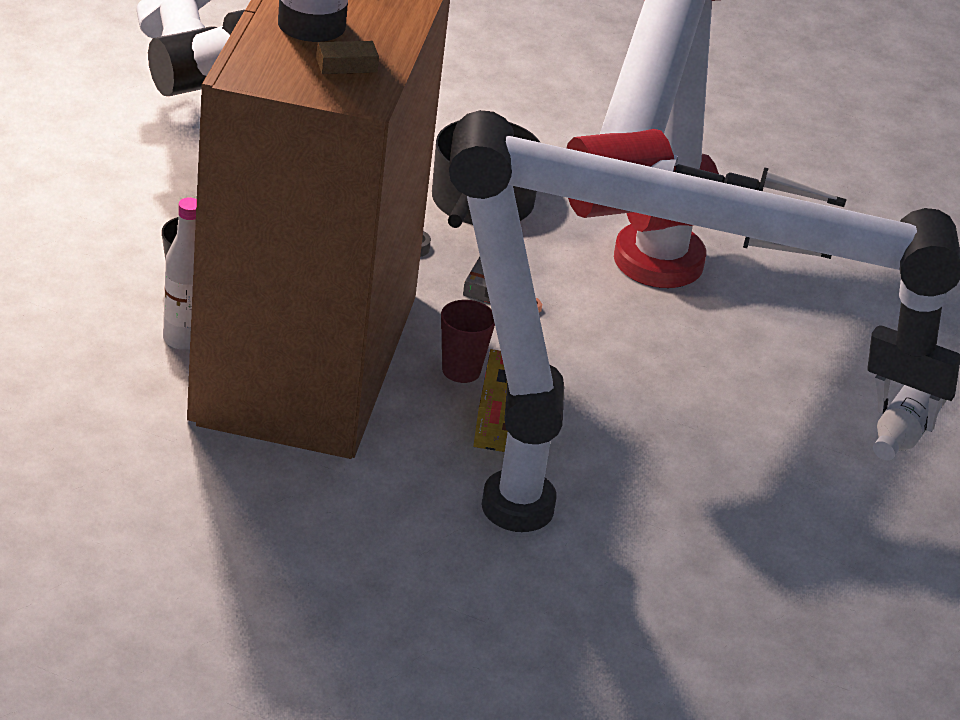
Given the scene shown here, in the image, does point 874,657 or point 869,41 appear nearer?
point 874,657

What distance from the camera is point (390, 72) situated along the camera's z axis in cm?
296.7

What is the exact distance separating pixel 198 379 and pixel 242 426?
9.2 centimetres

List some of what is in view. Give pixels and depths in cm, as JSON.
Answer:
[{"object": "cup", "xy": [465, 339], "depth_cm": 330.0}, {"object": "bottle", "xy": [180, 279], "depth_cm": 327.5}]

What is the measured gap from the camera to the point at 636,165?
9.237ft

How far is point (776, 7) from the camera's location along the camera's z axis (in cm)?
434.7

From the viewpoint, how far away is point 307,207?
2969 millimetres

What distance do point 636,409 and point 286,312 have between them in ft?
1.867

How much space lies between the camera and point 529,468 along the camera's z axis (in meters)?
3.075

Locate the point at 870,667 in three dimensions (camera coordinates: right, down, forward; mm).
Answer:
(497, 391, 2992)

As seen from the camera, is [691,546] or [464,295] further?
[464,295]

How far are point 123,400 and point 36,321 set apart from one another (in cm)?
21.5

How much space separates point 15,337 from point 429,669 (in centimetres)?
84.1

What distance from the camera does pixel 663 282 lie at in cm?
358.8

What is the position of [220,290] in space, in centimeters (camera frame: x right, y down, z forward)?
(-33.9, -9.1, 307.4)

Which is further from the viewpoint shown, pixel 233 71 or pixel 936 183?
pixel 936 183

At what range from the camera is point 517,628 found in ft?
9.767

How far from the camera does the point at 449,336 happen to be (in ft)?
10.857
